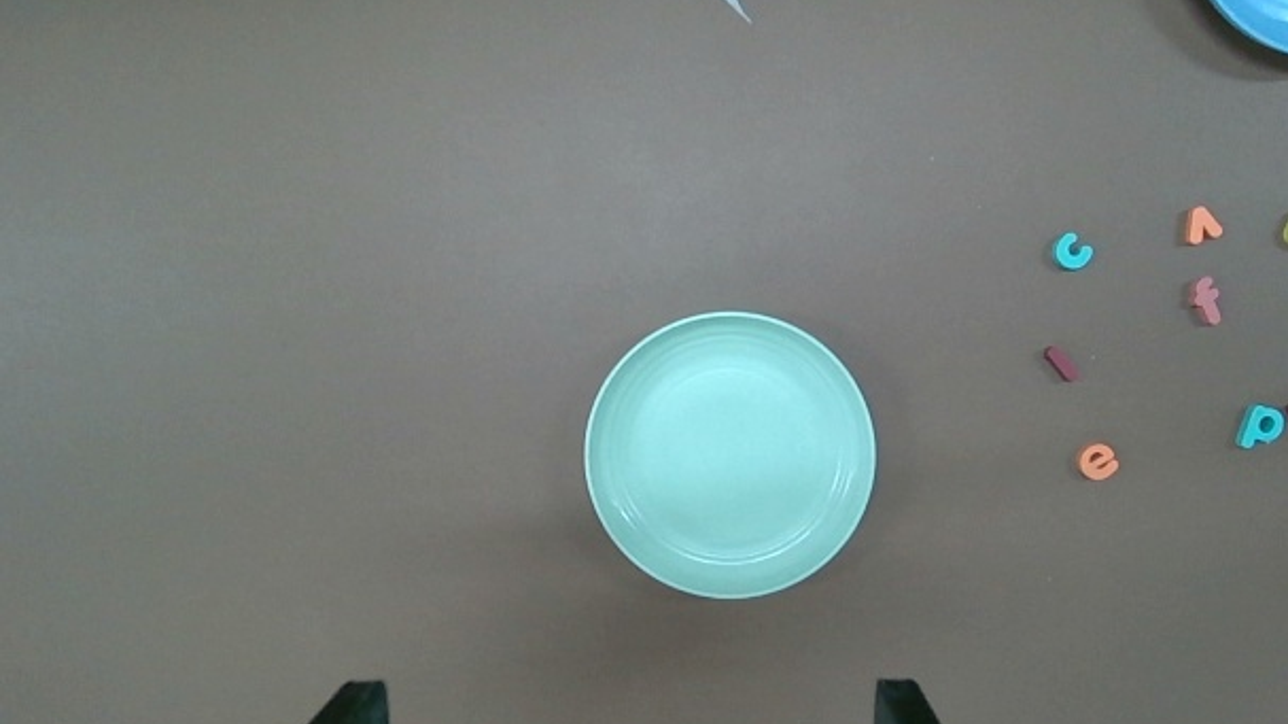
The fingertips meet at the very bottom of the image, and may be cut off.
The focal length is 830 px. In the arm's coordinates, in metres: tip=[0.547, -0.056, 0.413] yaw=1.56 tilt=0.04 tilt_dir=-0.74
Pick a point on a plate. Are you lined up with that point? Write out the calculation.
Plate: at (728, 436)
Going straight down, the gripper lands at: (686, 407)
Gap right in the image ≈ 0.029 m
Gap up in the image ≈ -0.021 m
Image right, in the arm's axes = (cos(yaw), sin(yaw)) = (cos(1.56), sin(1.56)) = (0.011, 1.000)
Image up, in the arm's axes = (-sin(yaw), cos(yaw)) = (-1.000, 0.011)
Move = gap right × image right + gap up × image up = 0.029 × (0.011, 1.000) + (-0.021) × (-1.000, 0.011) = (0.021, 0.029) m
Goal = tip + move = (0.547, -0.056) + (0.021, 0.029) = (0.568, -0.027) m
Length of the move = √(0.021² + 0.029²) = 0.036 m
Lined up (within 0.02 m)? 0.036 ≥ 0.02, so no
